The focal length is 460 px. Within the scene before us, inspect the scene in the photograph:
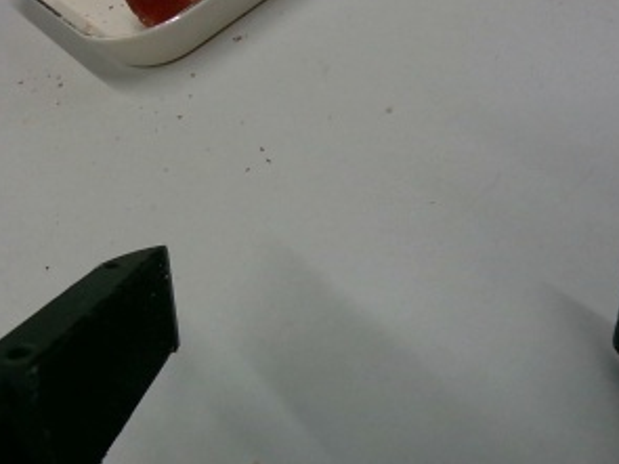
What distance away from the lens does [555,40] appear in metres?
0.151

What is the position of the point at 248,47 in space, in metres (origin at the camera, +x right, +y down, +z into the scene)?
(-0.024, -0.075, 0.187)

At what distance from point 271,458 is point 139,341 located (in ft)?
0.145

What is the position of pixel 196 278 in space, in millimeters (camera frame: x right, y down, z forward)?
(-32, 13, 133)

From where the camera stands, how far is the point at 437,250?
120 millimetres

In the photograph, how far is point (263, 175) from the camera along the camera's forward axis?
5.84 inches

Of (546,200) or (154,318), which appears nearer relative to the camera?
(154,318)

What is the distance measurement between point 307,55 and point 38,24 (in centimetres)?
14.8

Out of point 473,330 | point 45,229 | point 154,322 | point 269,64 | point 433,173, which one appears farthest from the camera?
point 269,64

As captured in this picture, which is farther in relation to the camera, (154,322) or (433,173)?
(433,173)

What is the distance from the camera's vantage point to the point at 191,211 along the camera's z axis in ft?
0.482

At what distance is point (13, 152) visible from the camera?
0.601 feet

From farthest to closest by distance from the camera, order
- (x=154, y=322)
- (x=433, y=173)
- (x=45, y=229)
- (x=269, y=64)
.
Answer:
(x=269, y=64), (x=45, y=229), (x=433, y=173), (x=154, y=322)

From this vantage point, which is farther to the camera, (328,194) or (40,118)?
(40,118)

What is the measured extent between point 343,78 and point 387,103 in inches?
0.87

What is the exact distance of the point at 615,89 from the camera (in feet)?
0.441

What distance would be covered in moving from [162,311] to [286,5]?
0.159m

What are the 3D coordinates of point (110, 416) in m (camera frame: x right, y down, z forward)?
(-0.030, 0.028, 0.072)

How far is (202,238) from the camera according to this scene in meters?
0.140

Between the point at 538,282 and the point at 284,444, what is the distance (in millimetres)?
72

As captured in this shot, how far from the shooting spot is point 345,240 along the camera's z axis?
0.128m

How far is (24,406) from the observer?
0.192ft
